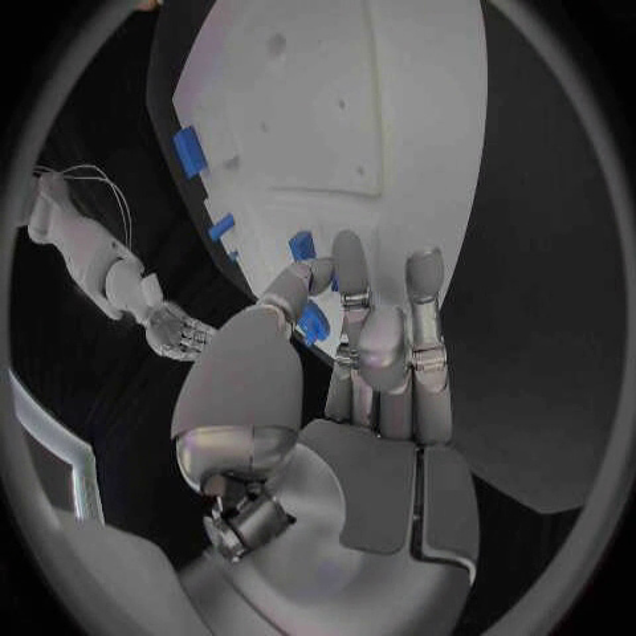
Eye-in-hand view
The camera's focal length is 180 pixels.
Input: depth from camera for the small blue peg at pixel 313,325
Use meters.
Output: 0.238
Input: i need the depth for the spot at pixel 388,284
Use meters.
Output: 0.129
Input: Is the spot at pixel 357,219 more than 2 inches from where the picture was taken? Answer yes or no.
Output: yes
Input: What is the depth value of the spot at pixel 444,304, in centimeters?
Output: 11.5
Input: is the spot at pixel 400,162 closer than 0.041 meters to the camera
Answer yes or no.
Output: no
